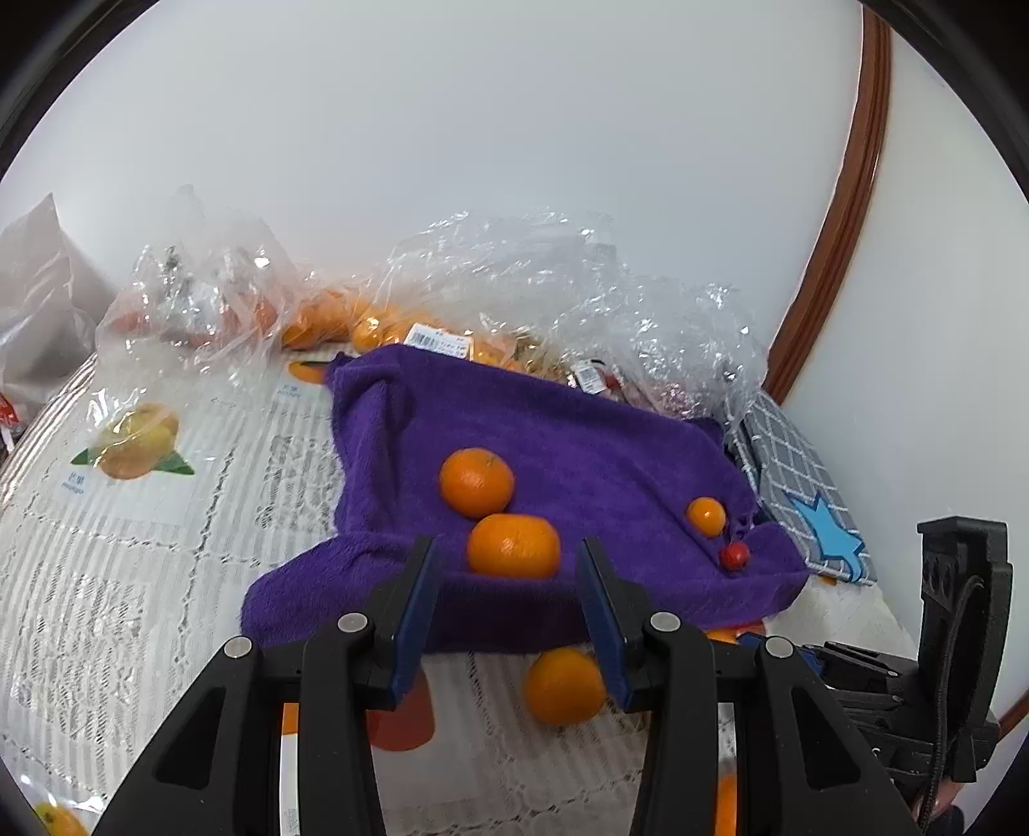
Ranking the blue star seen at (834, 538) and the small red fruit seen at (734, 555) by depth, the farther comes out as the blue star.
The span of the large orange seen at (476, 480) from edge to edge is 4.1 cm.
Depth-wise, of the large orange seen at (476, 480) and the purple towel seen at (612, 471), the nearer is the large orange.
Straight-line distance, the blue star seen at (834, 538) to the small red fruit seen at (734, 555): 25.3 cm.
